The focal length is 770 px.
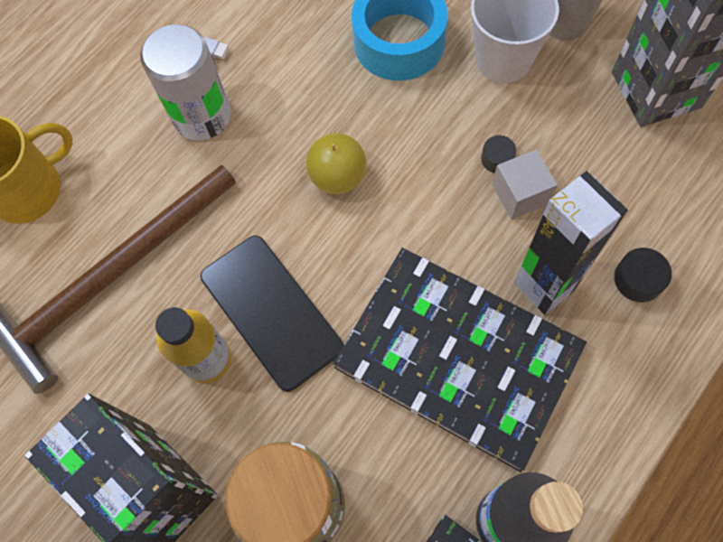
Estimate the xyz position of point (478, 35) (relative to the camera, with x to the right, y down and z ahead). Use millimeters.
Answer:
(121, -243, 797)

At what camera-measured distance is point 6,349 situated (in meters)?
0.753

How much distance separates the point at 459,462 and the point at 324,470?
6.36 inches

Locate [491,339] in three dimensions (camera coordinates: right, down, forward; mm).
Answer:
(124, 65, 740)

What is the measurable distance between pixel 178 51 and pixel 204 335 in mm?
281

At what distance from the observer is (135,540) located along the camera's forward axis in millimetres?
601

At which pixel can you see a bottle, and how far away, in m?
(192, 344), 0.668 m

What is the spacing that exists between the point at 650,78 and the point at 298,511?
0.542 m

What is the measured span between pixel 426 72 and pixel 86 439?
1.741 feet

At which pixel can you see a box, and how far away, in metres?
(120, 475), 0.573 metres

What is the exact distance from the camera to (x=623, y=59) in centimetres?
82.2

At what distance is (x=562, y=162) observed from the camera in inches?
32.41

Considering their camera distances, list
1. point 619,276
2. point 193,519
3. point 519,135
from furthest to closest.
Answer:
point 519,135 → point 619,276 → point 193,519

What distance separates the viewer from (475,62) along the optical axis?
871 mm

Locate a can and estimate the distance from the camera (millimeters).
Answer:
(186, 81), 746 millimeters

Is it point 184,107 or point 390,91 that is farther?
point 390,91

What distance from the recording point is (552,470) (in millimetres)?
715

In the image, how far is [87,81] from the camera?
34.85 inches

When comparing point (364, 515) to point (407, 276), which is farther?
point (407, 276)

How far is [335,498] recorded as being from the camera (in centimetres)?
61.0

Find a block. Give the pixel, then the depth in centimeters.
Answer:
[523,184], 76.7 centimeters
